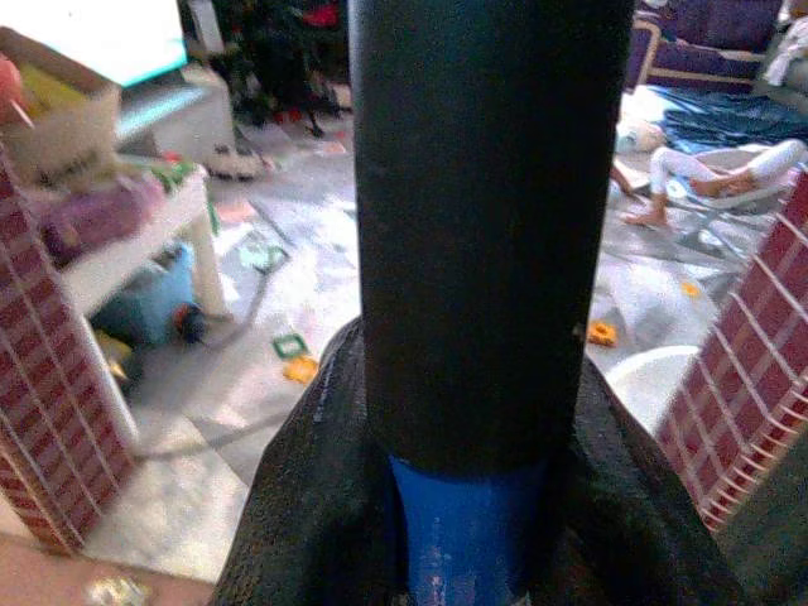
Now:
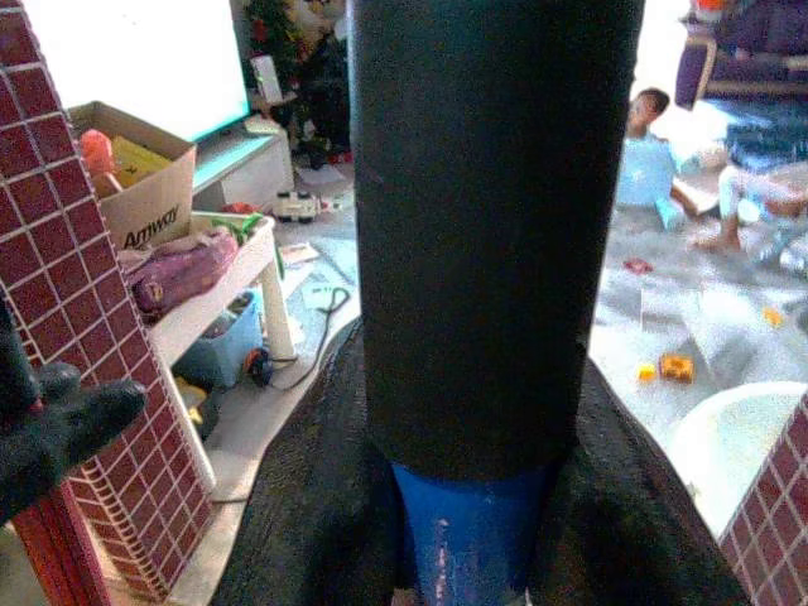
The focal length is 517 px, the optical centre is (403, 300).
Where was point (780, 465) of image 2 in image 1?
[678, 416]
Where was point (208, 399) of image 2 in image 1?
[132, 354]
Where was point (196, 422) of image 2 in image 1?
[117, 376]
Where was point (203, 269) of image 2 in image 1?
[125, 215]
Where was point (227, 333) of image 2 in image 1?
[154, 288]
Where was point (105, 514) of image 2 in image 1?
[11, 468]
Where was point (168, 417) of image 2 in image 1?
[83, 368]
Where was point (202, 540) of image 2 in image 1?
[121, 495]
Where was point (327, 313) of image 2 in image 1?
[264, 273]
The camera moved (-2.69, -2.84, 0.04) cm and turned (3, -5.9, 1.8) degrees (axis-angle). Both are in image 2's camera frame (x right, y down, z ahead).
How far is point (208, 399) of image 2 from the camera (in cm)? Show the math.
Match in image 1: (132, 354)
Lens distortion: small
Without the rotation = (132, 354) rotated by (-3, 5.9, -1.8) degrees = (197, 386)
Disparity in y = 386 - 399 = -13 px
Pixels from centre = 386 - 300 = 86 px
Depth = (focal length * move down - pixels from centre * move ahead) / disparity = (517 * (-2.84) - 86 * 0.04) / (-13) = (-1468.28 - 3.44) / (-13) = -1471.72 / (-13) = 113.2 cm
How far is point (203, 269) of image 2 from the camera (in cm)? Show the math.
Match in image 1: (125, 215)
Lens distortion: small
Without the rotation = (125, 215) rotated by (-3, 5.9, -1.8) degrees = (190, 253)
Disparity in y = 253 - 269 = -16 px
Pixels from centre = 253 - 300 = -47 px
Depth = (focal length * move down - pixels from centre * move ahead) / disparity = (517 * (-2.84) - (-47) * 0.04) / (-16) = (-1468.28 - (-1.88)) / (-16) = -1466.4 / (-16) = 91.7 cm
